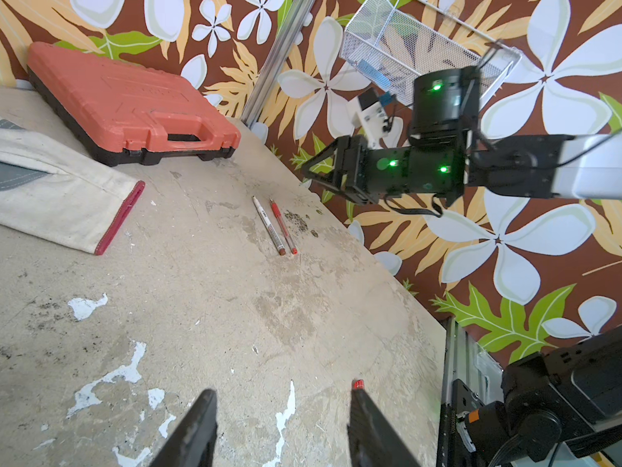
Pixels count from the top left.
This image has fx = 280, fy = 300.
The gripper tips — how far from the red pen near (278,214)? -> roughly 44.1cm
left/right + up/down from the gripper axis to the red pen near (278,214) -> 0.9cm left and 9.7cm down
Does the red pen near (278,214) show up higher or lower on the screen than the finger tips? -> higher
